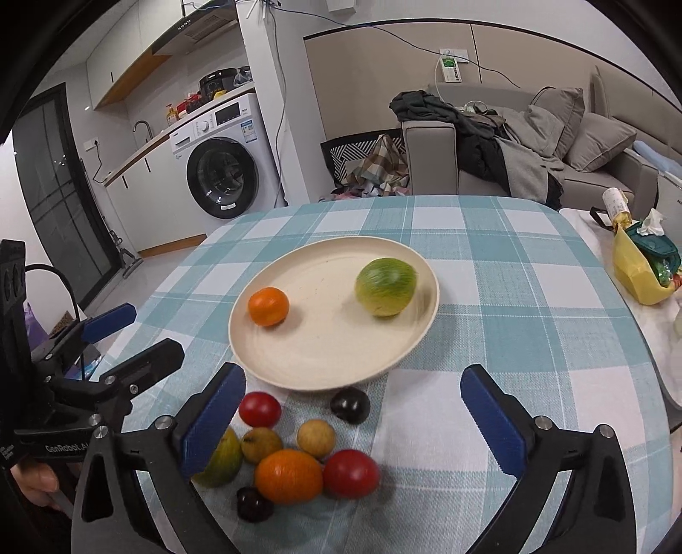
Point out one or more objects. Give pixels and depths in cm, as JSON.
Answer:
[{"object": "dark plum", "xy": [351, 405], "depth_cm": 15.8}, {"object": "red tomato", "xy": [260, 409], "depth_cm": 16.1}, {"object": "green-yellow round fruit", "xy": [386, 286], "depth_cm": 21.1}, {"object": "counter", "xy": [512, 273], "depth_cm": 25.1}, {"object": "cream plate", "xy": [299, 362], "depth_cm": 21.2}, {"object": "small orange", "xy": [269, 306], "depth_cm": 23.3}]

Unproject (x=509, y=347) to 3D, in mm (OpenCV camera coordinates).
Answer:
(130, 44, 185)

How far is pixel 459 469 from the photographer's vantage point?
12.6 centimetres

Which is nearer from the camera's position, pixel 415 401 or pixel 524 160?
pixel 415 401

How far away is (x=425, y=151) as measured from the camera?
1003 mm

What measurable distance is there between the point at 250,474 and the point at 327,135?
95.20 inches

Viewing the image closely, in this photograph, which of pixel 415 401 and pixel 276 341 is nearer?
pixel 415 401

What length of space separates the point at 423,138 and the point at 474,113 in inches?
13.13

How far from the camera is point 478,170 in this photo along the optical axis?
975 millimetres

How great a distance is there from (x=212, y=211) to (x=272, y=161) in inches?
19.57

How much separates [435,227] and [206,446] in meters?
0.358

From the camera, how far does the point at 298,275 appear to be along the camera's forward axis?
1.002 feet

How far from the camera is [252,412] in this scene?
16.0cm

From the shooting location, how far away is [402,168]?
2.132 metres

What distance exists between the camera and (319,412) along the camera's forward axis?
178mm

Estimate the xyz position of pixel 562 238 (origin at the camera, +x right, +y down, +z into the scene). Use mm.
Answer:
(306, -82, 284)

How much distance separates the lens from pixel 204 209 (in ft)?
4.645

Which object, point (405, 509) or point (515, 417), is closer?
point (515, 417)
